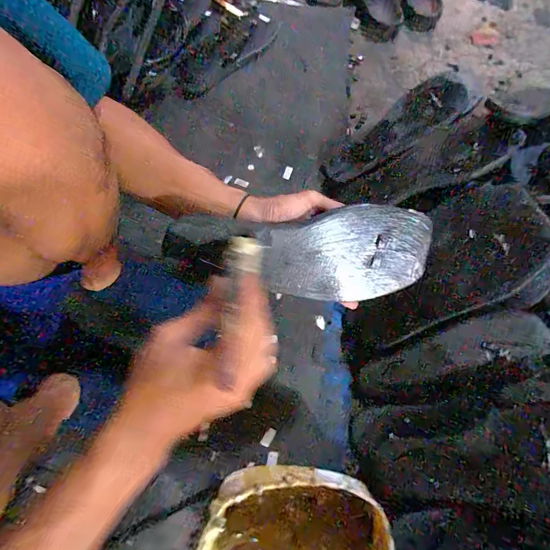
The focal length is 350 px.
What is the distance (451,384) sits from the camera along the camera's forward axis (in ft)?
1.450

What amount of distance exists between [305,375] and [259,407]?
0.080 m

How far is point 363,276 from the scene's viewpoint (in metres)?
0.322

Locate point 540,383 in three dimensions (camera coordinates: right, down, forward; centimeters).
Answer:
(30.1, 12.2, 37.6)

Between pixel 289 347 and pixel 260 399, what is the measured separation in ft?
0.275

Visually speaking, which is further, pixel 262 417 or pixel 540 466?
pixel 262 417

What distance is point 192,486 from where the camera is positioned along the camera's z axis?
1.586ft

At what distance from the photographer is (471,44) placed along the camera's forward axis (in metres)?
0.709

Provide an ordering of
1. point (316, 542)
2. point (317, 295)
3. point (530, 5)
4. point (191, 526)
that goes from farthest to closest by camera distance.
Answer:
point (530, 5)
point (191, 526)
point (316, 542)
point (317, 295)

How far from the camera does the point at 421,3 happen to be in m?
0.723

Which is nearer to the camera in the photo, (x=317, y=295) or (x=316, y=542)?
(x=317, y=295)

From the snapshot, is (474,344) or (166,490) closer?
(474,344)

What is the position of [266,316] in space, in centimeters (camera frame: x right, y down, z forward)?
(-0.6, 3.4, 29.2)

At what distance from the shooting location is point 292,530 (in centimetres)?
43.8

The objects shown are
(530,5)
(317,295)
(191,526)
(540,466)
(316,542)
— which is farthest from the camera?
(530,5)

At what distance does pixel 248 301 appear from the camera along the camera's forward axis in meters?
0.274

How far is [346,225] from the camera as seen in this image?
0.309m

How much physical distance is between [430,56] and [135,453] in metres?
0.876

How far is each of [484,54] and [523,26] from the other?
11.7 cm

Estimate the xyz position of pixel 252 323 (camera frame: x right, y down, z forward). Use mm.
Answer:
(-17, 39, 282)

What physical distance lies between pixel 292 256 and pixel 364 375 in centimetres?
27.6

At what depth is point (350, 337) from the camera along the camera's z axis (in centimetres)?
50.8

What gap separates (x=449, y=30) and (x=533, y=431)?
776mm
